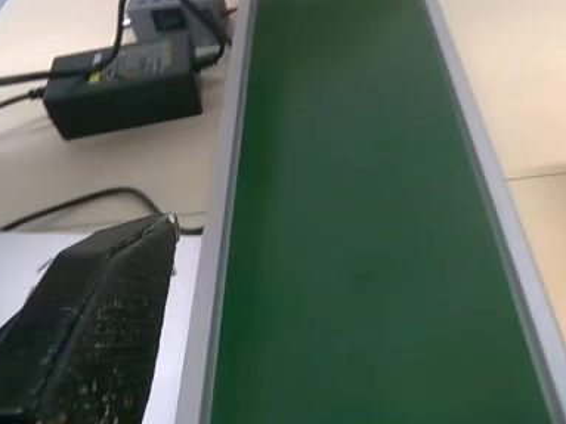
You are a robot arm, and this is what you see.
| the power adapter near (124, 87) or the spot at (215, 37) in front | power adapter near (124, 87) |
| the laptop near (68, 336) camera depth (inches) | no laptop visible |
